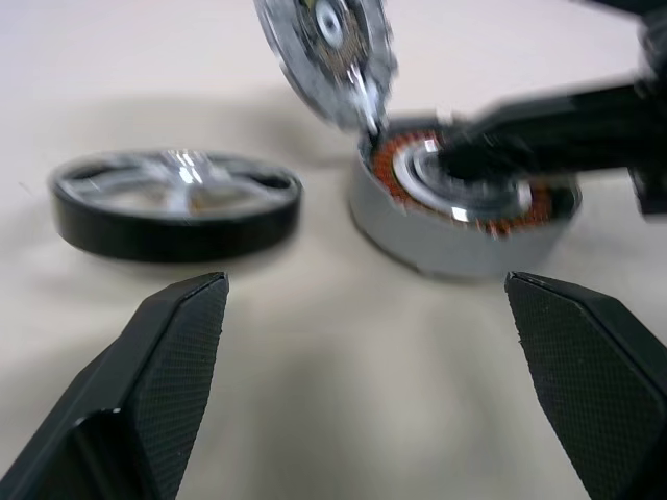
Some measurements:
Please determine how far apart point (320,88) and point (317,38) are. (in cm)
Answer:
2.5 centimeters.
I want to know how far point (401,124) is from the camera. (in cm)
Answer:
20.3 centimeters.
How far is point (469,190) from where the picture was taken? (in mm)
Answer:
168 millimeters.
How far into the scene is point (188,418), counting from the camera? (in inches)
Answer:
2.9 inches.
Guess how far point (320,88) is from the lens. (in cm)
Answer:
16.6 centimeters.
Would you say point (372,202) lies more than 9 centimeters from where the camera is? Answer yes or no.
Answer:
Yes.
